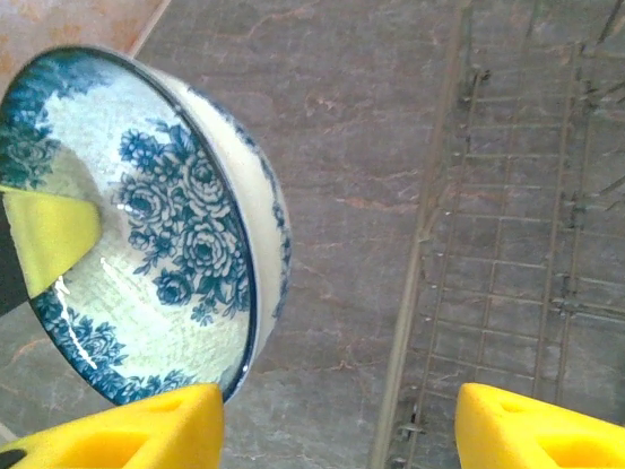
How far is the dish rack @ 549,292 laterally from where the fingertips are?
(A) 19 cm right
(B) 19 cm left
(A) 19 cm right
Determine the left-right offset of the blue-and-white bowl @ 172,303 from the fingertips.
(A) 7 cm right
(B) 7 cm left
(B) 7 cm left
